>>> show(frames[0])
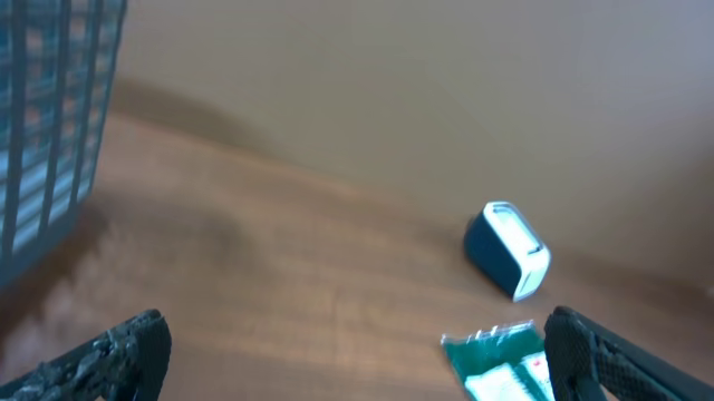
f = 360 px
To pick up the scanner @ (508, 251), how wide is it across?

roughly 0.127 m

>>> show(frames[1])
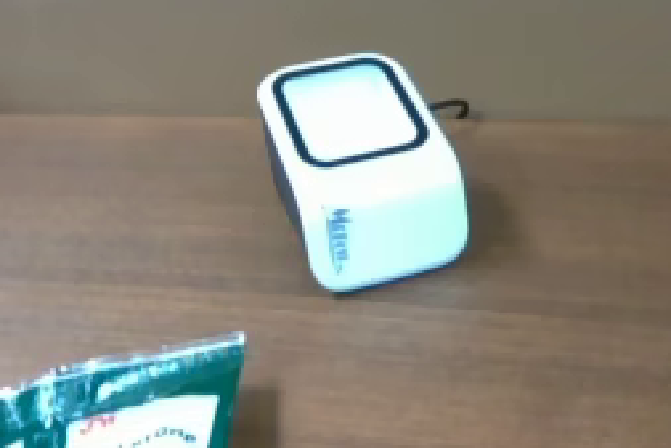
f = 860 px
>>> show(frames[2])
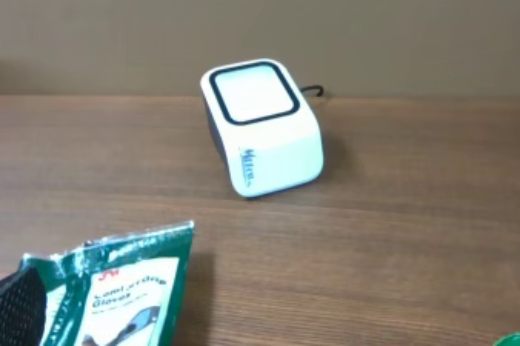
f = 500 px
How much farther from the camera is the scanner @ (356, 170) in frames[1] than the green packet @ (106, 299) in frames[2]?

0.124 m

